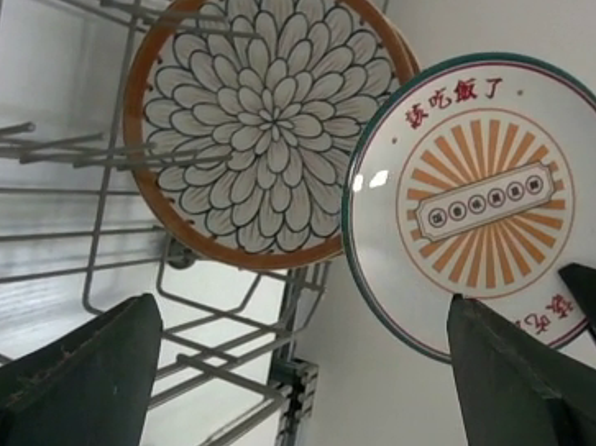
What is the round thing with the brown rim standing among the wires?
It is a plate with a petal pattern.

Please give distance of the point at 219,251 from the flower-pattern plate located at 261,113.
About 0.103 metres

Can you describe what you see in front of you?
I see two decorated plates, one brown-rimmed with a petal pattern and one white with orange rays and red Chinese characters, by a wire dish rack, with dark gripper fingers at the bottom edges.

Depth reading at the point at 204,150?
About 0.471 metres

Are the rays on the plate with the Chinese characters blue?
No, they're orange.

